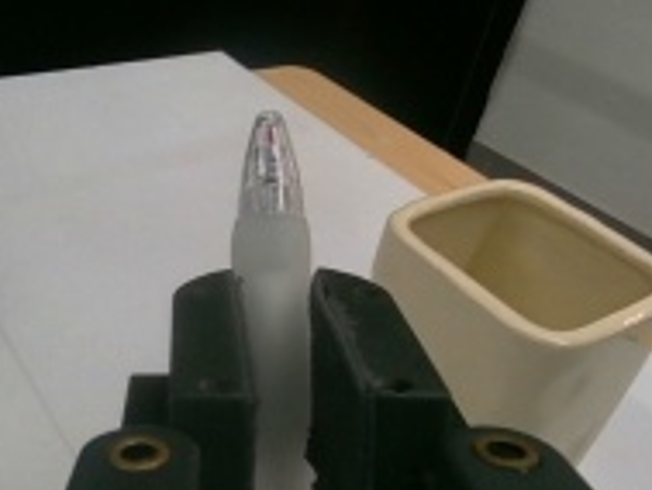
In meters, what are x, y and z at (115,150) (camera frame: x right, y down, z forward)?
(-0.140, -0.063, 0.487)

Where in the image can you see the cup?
[522, 301]

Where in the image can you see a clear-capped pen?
(270,250)

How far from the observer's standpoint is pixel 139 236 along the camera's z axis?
413mm

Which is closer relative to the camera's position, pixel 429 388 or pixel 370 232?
pixel 429 388

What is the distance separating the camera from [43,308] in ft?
1.14

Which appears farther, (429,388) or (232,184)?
(232,184)

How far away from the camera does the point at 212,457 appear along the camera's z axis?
2.94 inches

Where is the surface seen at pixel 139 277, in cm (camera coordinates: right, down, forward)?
(-9.8, 1.7, 38.3)

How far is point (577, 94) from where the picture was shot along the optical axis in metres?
1.86

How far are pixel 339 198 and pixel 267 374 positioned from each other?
0.40 metres

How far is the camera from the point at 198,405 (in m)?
0.07

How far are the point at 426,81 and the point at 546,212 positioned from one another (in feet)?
4.20

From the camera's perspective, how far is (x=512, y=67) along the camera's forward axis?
1971 millimetres

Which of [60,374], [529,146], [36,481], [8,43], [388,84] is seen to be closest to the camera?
[36,481]

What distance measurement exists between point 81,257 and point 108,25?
2.777 ft

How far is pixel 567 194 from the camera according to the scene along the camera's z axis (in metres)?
1.94

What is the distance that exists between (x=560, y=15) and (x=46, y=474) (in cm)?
180.2

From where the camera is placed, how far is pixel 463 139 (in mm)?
2089
